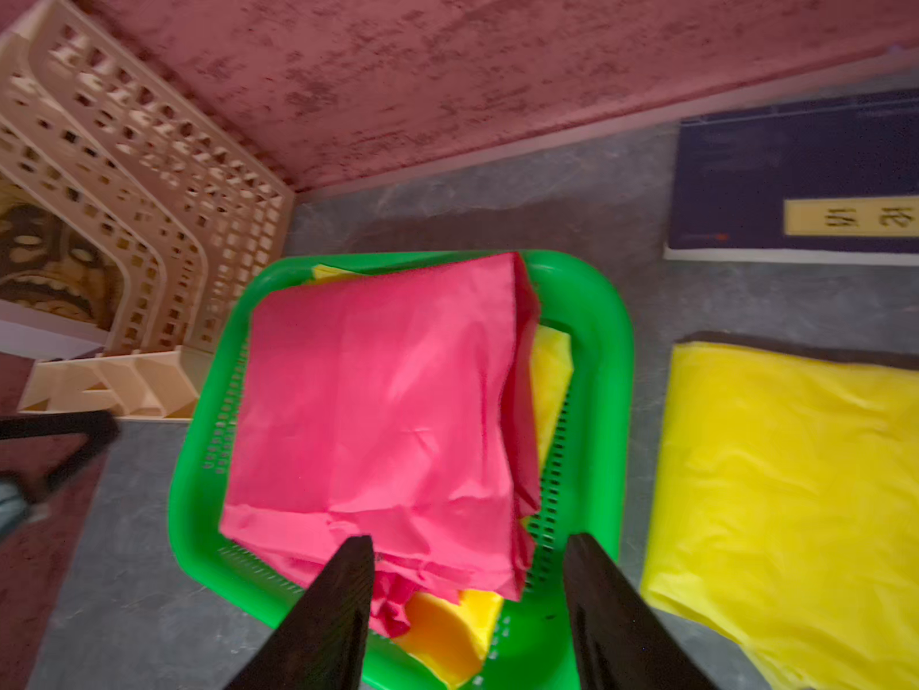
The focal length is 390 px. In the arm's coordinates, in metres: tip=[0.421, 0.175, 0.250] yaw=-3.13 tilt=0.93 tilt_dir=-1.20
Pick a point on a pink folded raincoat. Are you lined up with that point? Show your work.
Pink folded raincoat: pixel (383, 406)
Going straight down, the gripper lands at: (595, 529)
Gap right in the picture ≈ -0.121 m
Gap up in the picture ≈ 0.073 m
Picture right, in the arm's axes = (cos(yaw), sin(yaw)) = (cos(-3.13), sin(-3.13)) = (-1.000, -0.012)
Picture up, in the arm's axes = (-sin(yaw), cos(yaw)) = (0.012, -1.000)
Move = gap right × picture right + gap up × picture up = -0.121 × (-1.000, -0.012) + 0.073 × (0.012, -1.000) = (0.122, -0.072) m
Target = tip + move = (0.421, 0.175) + (0.122, -0.072) = (0.543, 0.103) m
Length of the move = √(0.122² + (-0.072)²) = 0.142 m
Lined up (within 0.02 m)? 0.142 ≥ 0.02, so no
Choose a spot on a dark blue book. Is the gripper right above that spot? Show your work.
Dark blue book: pixel (832, 179)
Going straight down, the gripper lands at: (595, 529)
Gap right in the picture ≈ 0.198 m
Gap up in the picture ≈ 0.228 m
Picture right, in the arm's axes = (cos(yaw), sin(yaw)) = (cos(-3.13), sin(-3.13)) = (-1.000, -0.012)
Picture up, in the arm's axes = (-sin(yaw), cos(yaw)) = (0.012, -1.000)
Move = gap right × picture right + gap up × picture up = 0.198 × (-1.000, -0.012) + 0.228 × (0.012, -1.000) = (-0.195, -0.230) m
Target = tip + move = (0.421, 0.175) + (-0.195, -0.230) = (0.226, -0.055) m
Length of the move = √((-0.195)² + (-0.230)²) = 0.302 m
Lined up (within 0.02 m)? 0.302 ≥ 0.02, so no
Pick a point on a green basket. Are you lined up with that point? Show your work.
Green basket: pixel (606, 358)
Going straight down, the gripper lands at: (595, 529)
Gap right in the picture ≈ 0.028 m
Gap up in the picture ≈ 0.094 m
Picture right, in the arm's axes = (cos(yaw), sin(yaw)) = (cos(-3.13), sin(-3.13)) = (-1.000, -0.012)
Picture up, in the arm's axes = (-sin(yaw), cos(yaw)) = (0.012, -1.000)
Move = gap right × picture right + gap up × picture up = 0.028 × (-1.000, -0.012) + 0.094 × (0.012, -1.000) = (-0.027, -0.094) m
Target = tip + move = (0.421, 0.175) + (-0.027, -0.094) = (0.394, 0.081) m
Length of the move = √((-0.027)² + (-0.094)²) = 0.098 m
Lined up (within 0.02 m)? 0.098 ≥ 0.02, so no
